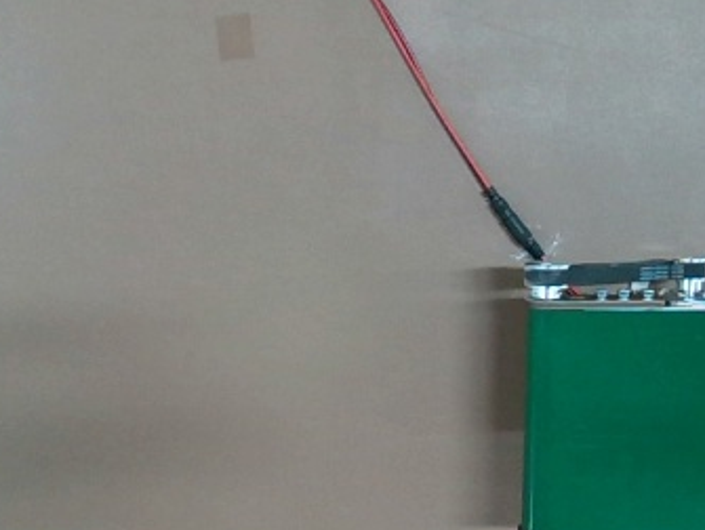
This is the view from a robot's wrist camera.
Prompt: Give me the range from the camera to pixel (685, 528). Tell me briefly.
Response: 52.8 centimetres.

Prompt: Please tell me the depth of pixel (112, 364) as seen from the camera. Tell me briefly.
Response: Roughly 57.1 centimetres.

Prompt: Say whether pixel (118, 507) is located less than 24 centimetres from the camera that shot this.
Response: No.

Prompt: Please tell me the depth of pixel (337, 215) as seen from the camera. Tell me briefly.
Response: Roughly 56.8 centimetres from the viewpoint.

Prompt: How far back from the lens is pixel (320, 230)? Tell me briefly.
Response: Looks like 56.9 centimetres.

Prompt: How far does the camera sit from pixel (413, 51)? Tell me briefly.
Response: Around 55.8 centimetres.

